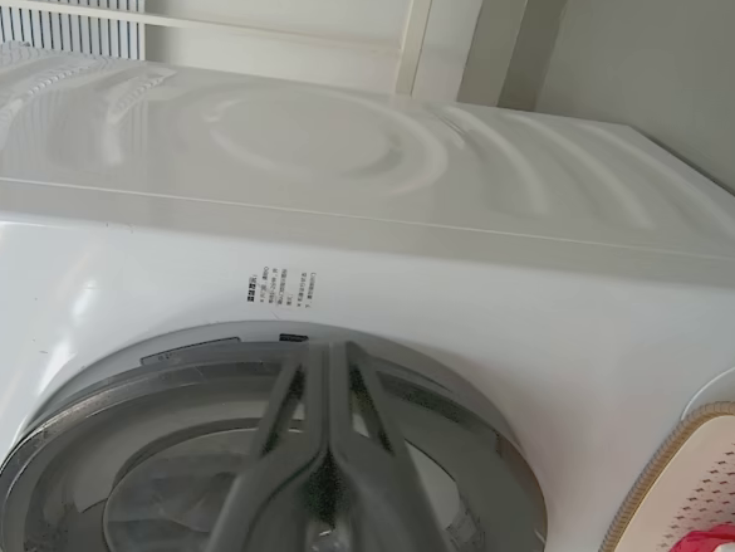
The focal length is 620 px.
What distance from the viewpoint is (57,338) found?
1.444ft

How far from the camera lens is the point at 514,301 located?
0.469 metres

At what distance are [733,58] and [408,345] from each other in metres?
0.585

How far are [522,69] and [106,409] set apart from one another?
3.480 feet

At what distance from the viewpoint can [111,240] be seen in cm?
41.7

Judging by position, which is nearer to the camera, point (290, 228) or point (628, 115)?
point (290, 228)

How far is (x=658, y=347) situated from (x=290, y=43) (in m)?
1.125

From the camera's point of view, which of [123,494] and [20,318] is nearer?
[20,318]

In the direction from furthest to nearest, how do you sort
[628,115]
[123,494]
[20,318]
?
[628,115], [123,494], [20,318]

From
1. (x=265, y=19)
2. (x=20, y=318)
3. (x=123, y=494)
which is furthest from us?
(x=265, y=19)

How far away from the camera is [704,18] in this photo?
83.1cm

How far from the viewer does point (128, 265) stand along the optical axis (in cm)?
42.4

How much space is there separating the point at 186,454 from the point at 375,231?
24.1 centimetres

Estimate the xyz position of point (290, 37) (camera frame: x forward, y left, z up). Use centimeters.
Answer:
(135.6, 17.0, 51.6)

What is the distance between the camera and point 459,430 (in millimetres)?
457

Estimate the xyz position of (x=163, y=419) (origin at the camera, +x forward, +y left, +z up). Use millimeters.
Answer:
(452, 156, -110)

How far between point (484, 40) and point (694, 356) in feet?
3.331

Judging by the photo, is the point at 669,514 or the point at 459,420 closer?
the point at 459,420

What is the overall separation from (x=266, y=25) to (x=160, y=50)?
239 mm

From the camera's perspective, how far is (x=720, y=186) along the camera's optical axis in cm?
75.9

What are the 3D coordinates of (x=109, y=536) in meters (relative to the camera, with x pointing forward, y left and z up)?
(0.532, 0.237, -0.240)

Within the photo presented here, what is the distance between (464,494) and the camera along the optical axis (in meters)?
0.493

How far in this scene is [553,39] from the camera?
1.219 meters
